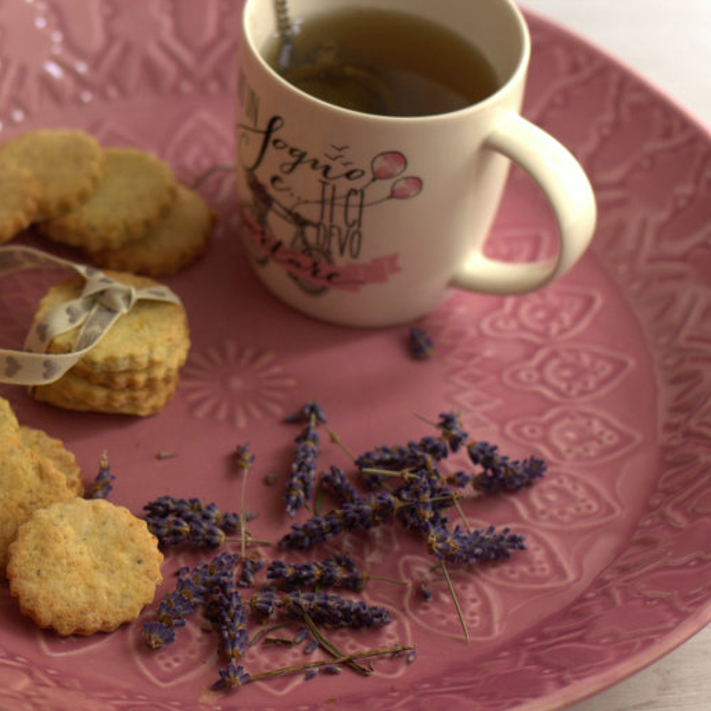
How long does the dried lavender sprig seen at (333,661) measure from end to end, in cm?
Approximately 5.8 centimetres.

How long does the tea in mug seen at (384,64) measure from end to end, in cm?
Approximately 8.0 centimetres.

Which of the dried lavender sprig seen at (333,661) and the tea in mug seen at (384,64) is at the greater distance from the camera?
The tea in mug is the farther one.

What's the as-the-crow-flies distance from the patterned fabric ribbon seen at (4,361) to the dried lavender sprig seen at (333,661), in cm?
Approximately 14.4 centimetres.

